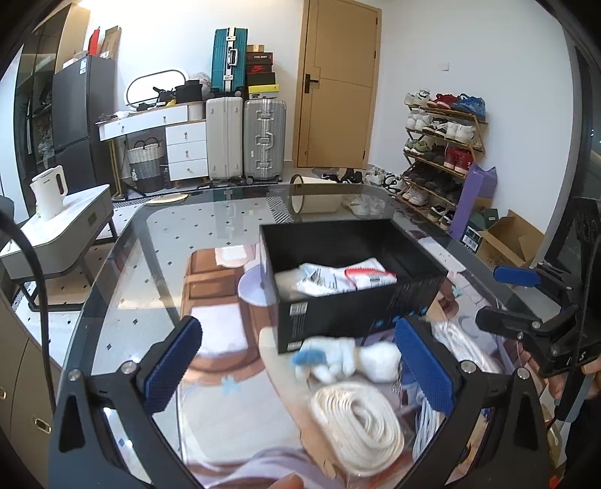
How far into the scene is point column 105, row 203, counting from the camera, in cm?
84.3
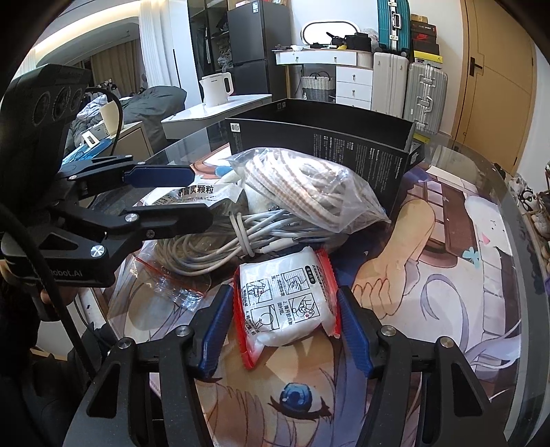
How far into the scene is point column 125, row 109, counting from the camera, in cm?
115.8
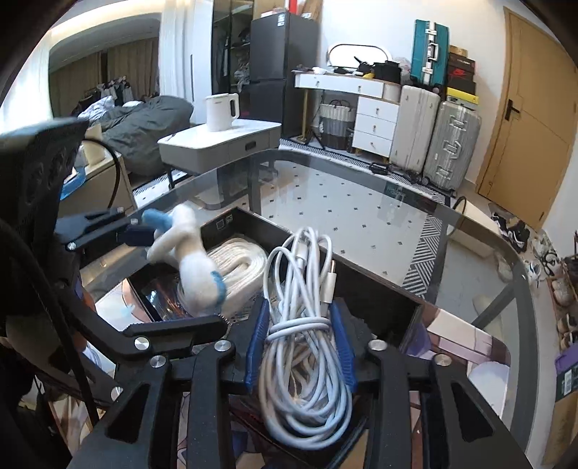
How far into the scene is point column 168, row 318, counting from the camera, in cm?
12.8
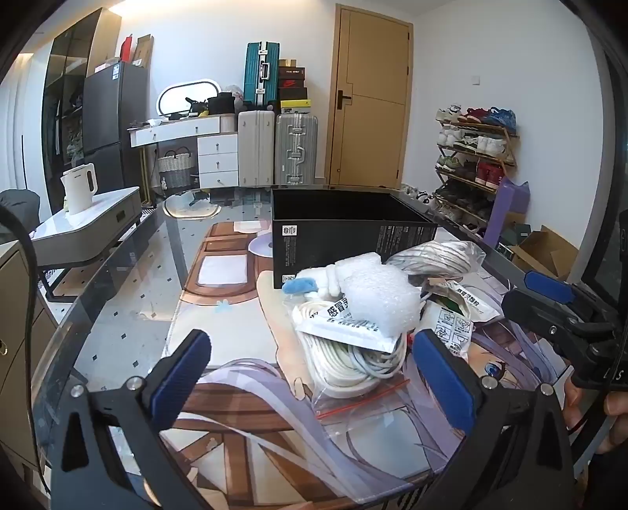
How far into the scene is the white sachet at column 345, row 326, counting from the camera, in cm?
13.8
